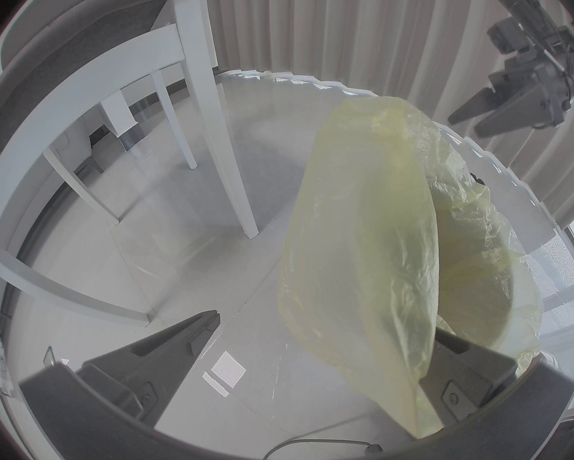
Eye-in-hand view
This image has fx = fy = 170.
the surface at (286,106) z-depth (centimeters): 82.4
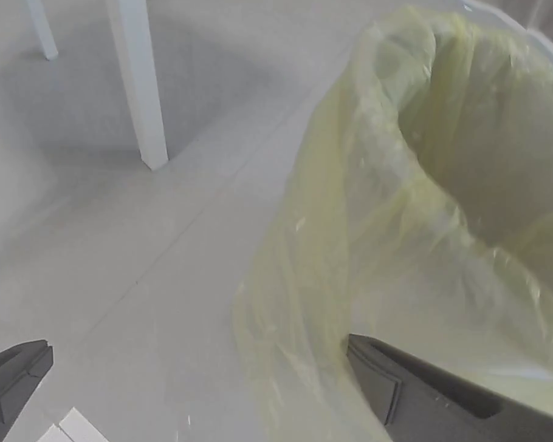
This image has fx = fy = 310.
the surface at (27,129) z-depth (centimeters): 37.6
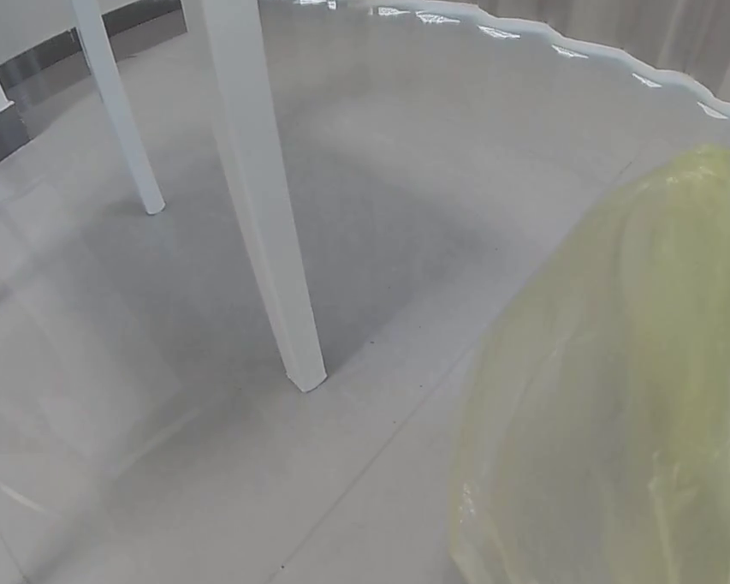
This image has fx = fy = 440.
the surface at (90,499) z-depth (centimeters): 32.4
